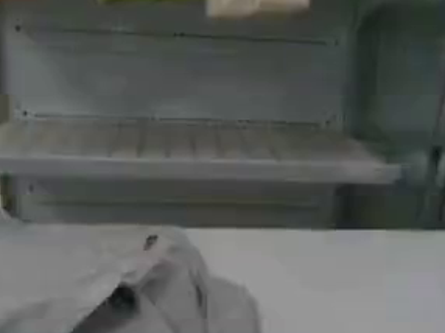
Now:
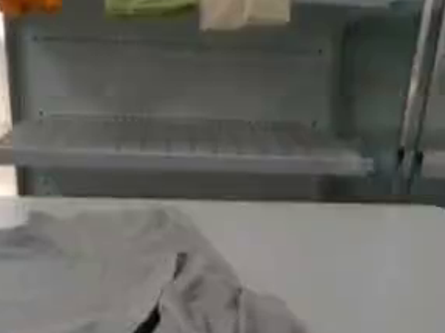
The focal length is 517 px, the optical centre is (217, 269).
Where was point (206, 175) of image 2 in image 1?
[209, 180]
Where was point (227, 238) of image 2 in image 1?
[257, 287]
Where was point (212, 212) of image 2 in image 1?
[231, 245]
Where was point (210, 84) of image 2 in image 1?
[214, 80]
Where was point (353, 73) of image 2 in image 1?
[374, 68]
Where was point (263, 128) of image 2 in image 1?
[273, 129]
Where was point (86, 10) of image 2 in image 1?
out of view
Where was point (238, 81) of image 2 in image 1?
[245, 77]
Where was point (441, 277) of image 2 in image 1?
out of view
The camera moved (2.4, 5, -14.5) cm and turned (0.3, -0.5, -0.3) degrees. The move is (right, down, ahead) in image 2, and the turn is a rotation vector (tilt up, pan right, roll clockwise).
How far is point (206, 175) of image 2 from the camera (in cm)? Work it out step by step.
Same point in image 1: (209, 180)
Lens distortion: small
Corrected for the turn = (209, 180) rotated by (-0.3, 0.5, 0.3) degrees = (214, 183)
Shift in x = 214 - 206 = 8 px, too small to triangulate
Estimated depth ≈ 153.8 cm
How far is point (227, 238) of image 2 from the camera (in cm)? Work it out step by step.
Same point in image 1: (257, 287)
Lens distortion: small
Corrected for the turn = (257, 287) rotated by (-0.3, 0.5, 0.3) degrees = (261, 290)
Shift in y = 290 - 238 = 52 px
Pixels from centre = 290 - 269 = 21 px
Depth = (focal length · move down - pixels from centre · move ahead) / shift = (517 · 5 - 21 · (-14.5)) / 52 = (2585 - (-304.5)) / 52 = 2889.5 / 52 = 55.6 cm
